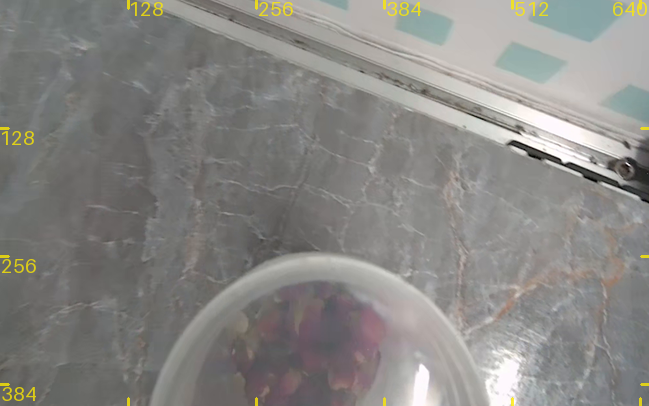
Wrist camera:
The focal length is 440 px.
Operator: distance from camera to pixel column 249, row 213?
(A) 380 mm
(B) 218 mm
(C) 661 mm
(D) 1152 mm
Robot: (B) 218 mm
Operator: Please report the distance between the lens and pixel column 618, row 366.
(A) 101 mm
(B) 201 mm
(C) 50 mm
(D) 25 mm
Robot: (B) 201 mm
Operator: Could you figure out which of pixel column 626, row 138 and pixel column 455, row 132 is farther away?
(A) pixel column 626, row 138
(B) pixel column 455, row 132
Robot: (A) pixel column 626, row 138
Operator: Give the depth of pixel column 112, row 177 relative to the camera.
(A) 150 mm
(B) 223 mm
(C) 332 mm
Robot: (B) 223 mm
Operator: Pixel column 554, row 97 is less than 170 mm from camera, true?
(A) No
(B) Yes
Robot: (A) No
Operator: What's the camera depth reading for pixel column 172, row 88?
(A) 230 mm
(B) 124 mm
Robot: (A) 230 mm
